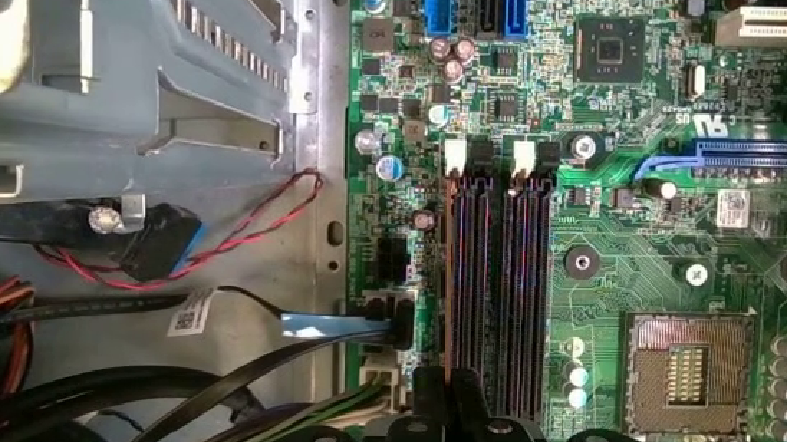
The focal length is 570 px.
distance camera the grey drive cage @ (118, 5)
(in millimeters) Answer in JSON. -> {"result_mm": 75}
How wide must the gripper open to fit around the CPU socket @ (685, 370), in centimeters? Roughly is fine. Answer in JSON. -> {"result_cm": 4}
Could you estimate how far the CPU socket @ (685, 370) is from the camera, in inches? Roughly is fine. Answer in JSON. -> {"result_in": 8}
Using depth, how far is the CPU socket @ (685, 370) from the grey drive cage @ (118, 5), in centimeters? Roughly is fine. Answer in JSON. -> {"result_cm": 20}
